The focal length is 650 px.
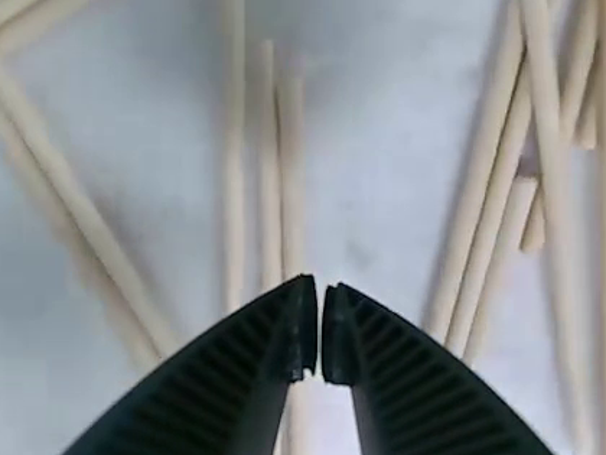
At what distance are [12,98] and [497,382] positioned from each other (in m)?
0.147

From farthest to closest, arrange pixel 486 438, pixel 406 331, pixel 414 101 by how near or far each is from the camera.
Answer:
pixel 414 101
pixel 406 331
pixel 486 438

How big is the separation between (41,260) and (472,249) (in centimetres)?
11.4

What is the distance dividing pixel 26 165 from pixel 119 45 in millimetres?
39

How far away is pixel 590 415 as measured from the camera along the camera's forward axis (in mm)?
180

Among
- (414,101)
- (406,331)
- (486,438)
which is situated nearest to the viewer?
(486,438)

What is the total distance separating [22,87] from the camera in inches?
6.54

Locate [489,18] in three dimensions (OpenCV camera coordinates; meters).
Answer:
(0.045, -0.050, 0.154)

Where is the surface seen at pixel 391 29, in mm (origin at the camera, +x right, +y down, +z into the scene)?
(21, -48, 157)

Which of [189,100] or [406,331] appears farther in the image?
[189,100]

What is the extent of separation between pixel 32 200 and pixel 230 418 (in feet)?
0.338

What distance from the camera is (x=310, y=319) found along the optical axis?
13.3cm

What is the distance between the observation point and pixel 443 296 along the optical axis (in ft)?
0.565

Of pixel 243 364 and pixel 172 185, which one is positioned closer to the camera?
pixel 243 364

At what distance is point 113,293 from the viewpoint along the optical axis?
17.9 cm

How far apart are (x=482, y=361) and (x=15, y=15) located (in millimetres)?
148

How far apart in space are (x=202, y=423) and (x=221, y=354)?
17 mm

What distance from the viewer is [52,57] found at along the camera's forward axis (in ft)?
0.537

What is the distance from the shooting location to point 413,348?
11.2 centimetres

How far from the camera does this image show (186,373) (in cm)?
10.6

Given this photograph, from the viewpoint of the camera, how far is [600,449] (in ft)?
0.598

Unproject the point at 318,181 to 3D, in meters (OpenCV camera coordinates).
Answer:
(0.004, -0.012, 0.167)

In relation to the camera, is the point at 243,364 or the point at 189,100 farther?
the point at 189,100
